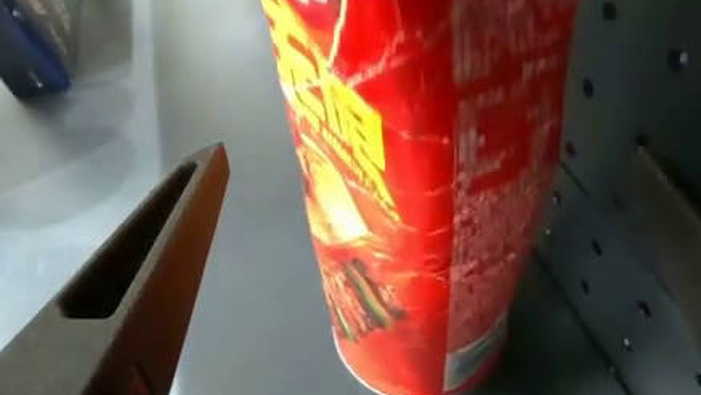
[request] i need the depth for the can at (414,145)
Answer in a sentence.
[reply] I'd say 3.6 in.
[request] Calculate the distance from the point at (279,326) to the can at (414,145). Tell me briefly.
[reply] Best guess: 5.8 in.
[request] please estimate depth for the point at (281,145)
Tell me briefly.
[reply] Around 11.3 in.
